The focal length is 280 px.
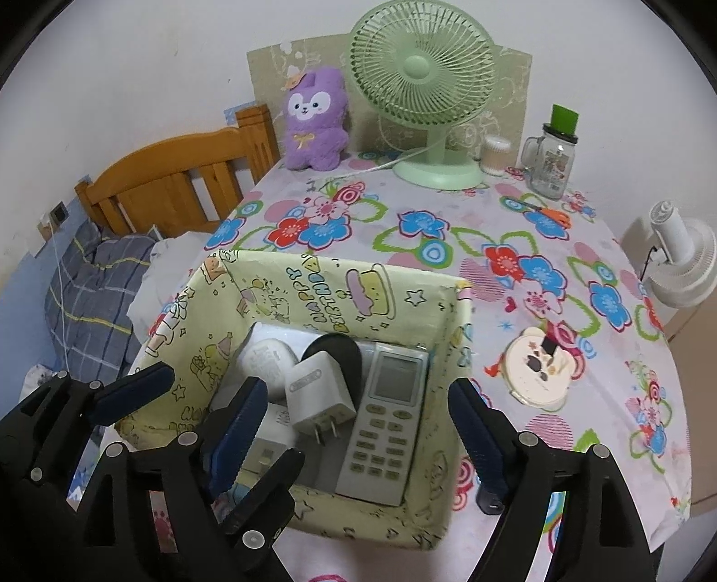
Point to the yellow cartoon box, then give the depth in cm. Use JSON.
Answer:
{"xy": [314, 283], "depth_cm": 19.5}

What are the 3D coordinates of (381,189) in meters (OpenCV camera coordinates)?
(0.038, -0.169, 0.443)

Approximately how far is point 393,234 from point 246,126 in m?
0.445

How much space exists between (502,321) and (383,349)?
0.437 ft

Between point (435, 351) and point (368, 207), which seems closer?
point (435, 351)

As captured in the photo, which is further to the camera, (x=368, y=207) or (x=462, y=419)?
(x=368, y=207)

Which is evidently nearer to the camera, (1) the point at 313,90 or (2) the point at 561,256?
(2) the point at 561,256

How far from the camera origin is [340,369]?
0.196 m

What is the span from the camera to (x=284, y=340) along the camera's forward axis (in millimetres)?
245

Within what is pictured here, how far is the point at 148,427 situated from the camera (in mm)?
125

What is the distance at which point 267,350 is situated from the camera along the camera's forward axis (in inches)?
8.62

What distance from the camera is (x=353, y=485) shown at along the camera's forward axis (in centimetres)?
14.7

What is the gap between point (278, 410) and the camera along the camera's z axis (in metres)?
0.181

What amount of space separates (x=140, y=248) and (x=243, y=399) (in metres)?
0.904

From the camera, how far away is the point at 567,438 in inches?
6.58

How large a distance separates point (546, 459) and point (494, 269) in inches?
11.06

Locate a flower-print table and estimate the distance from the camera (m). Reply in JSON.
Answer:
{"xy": [518, 233], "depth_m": 0.351}

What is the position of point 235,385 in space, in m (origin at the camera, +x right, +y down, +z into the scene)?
(-0.108, 0.081, 0.217)

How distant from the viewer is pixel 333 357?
19.4 centimetres
